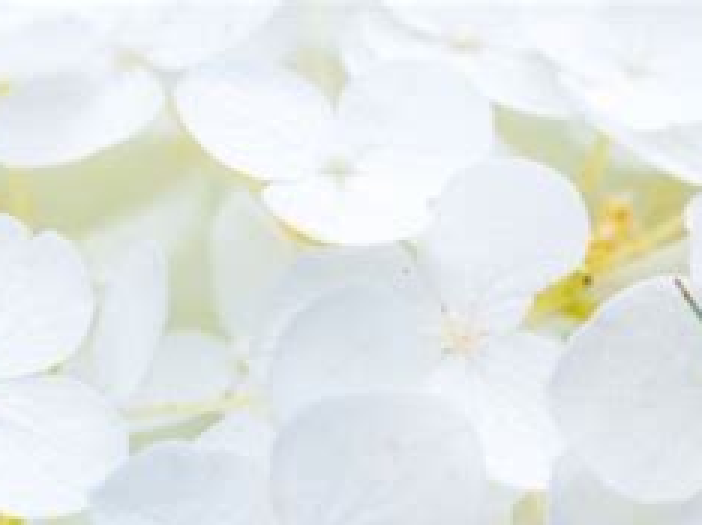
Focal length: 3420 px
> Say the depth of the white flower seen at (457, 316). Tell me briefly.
Depth: 6.8 inches.
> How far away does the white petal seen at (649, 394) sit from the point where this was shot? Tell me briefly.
Around 6.7 inches.
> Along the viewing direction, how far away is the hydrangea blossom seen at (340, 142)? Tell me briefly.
Maybe 7.1 inches.
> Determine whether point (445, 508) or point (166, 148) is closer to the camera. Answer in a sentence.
The nearer one is point (445, 508).
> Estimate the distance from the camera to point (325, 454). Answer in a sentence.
Point (325, 454) sits about 6.5 inches away.
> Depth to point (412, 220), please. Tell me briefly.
Maybe 6.9 inches.
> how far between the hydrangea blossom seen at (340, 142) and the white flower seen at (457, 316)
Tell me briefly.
Roughly 0.5 inches.
